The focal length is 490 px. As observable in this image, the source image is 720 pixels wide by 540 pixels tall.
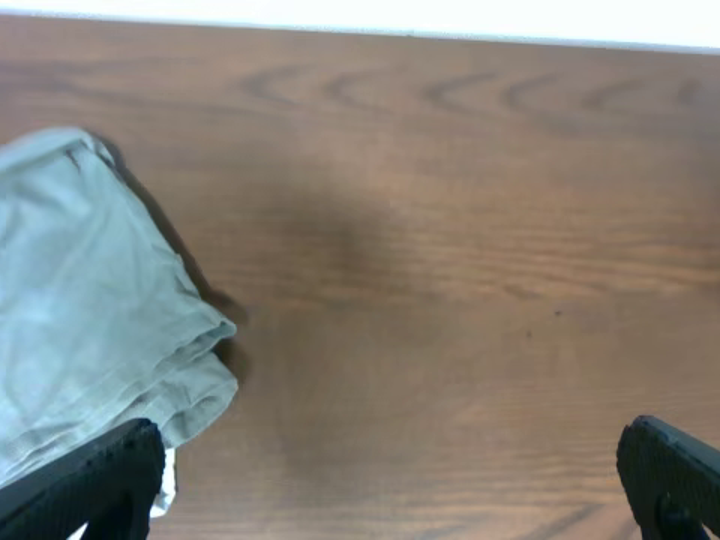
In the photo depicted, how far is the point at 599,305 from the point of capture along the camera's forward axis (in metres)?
0.450

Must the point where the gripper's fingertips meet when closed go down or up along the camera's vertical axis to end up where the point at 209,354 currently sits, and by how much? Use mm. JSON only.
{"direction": "down", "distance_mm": 25}

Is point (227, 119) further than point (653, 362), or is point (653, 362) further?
point (227, 119)

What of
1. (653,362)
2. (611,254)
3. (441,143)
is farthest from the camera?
(441,143)

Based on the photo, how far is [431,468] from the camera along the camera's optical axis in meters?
0.378

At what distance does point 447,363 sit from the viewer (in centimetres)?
41.4

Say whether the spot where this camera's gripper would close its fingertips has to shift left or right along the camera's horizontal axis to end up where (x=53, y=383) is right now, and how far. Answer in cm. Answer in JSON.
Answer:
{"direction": "left", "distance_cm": 19.9}

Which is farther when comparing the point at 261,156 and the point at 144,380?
the point at 261,156

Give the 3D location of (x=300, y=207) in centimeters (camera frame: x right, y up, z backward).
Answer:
(-5.5, 5.9, -46.6)

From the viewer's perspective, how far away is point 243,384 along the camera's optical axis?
394 millimetres

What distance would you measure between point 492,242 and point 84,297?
1.134 feet

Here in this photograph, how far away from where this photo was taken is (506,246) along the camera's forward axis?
1.534ft

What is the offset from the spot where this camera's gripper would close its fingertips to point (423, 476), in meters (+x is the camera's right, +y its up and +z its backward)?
(0.044, -0.127, -0.280)

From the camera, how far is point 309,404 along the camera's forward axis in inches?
15.42

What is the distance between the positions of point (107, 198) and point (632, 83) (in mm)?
596

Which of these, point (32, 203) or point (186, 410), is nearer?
point (186, 410)

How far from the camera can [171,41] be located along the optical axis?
539mm

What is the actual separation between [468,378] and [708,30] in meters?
0.583

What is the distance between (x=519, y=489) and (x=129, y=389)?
29.6 cm

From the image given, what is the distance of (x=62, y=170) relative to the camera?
1.303ft

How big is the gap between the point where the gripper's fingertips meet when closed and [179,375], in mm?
270

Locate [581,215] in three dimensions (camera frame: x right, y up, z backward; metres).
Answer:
(0.231, 0.057, -0.492)

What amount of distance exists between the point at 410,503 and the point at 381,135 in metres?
0.350

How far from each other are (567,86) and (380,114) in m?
0.239

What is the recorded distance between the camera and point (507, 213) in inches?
19.06

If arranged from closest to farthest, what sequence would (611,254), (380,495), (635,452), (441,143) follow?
(635,452)
(380,495)
(611,254)
(441,143)

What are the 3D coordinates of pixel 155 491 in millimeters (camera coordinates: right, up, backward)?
(-39, -43, -96)
